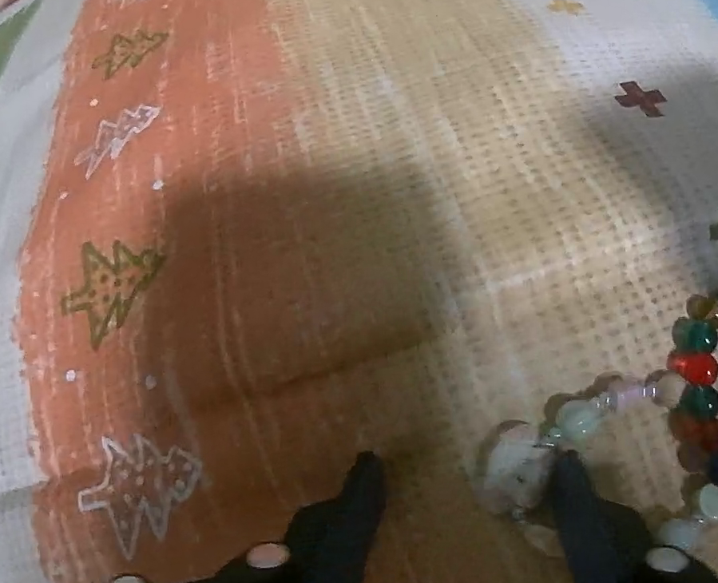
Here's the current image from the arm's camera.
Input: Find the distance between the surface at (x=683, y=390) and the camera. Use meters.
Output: About 0.104 metres.
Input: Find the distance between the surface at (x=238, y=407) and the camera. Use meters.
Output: About 0.123 metres.
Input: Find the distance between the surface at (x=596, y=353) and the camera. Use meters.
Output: About 0.113 metres.
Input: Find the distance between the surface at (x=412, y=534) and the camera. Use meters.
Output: About 0.104 metres.
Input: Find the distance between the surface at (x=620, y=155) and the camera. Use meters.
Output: About 0.135 metres.
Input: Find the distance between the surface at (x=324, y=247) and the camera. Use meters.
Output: About 0.138 metres.
